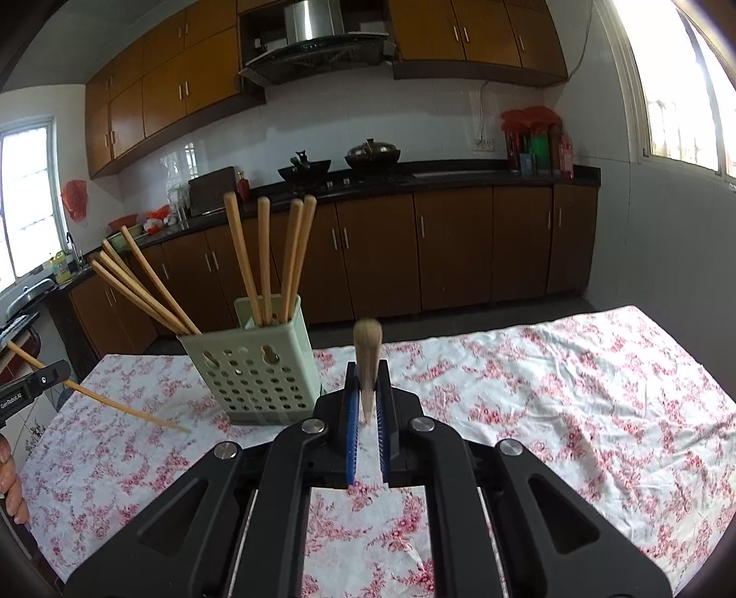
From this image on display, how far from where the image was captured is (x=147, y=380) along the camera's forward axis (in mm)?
389

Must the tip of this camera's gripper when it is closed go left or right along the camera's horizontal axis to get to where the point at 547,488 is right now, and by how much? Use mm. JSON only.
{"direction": "right", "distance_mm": 44}

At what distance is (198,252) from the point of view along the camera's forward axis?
1414mm

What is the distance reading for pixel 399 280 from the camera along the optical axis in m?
1.490

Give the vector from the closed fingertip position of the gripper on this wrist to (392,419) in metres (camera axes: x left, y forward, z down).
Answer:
(-0.007, -0.047, 0.001)

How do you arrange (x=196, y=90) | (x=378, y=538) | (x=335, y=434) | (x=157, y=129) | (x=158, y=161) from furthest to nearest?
(x=158, y=161) > (x=157, y=129) > (x=196, y=90) > (x=378, y=538) > (x=335, y=434)

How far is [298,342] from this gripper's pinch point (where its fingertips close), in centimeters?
14.4

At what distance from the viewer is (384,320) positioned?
5.379 feet

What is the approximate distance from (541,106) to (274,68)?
177.1 centimetres

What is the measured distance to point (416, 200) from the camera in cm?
129.6

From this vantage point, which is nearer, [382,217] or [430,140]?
[382,217]

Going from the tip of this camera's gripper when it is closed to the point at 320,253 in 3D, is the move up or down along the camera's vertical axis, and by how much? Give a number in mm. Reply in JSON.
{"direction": "up", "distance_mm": 269}

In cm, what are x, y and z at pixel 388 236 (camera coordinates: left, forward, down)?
(-10.3, 138.1, -30.7)

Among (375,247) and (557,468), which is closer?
(557,468)

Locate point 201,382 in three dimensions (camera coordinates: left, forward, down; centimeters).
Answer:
(26.3, 38.2, 13.4)

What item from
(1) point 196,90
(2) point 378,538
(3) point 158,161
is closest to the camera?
(2) point 378,538

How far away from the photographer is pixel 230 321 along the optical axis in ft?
5.312

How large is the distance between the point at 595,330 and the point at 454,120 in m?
1.748

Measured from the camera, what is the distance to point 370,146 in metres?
1.357

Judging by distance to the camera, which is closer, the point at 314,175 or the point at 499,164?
the point at 314,175

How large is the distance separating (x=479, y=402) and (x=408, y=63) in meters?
1.671

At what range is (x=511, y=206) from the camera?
4.193 ft

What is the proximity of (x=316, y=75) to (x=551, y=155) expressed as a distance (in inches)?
64.62

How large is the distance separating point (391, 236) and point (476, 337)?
1035mm

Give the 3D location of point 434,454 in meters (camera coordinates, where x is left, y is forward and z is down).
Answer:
(-0.018, 0.065, 0.041)

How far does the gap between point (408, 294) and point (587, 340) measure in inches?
46.83

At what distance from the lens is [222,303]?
156.2 cm
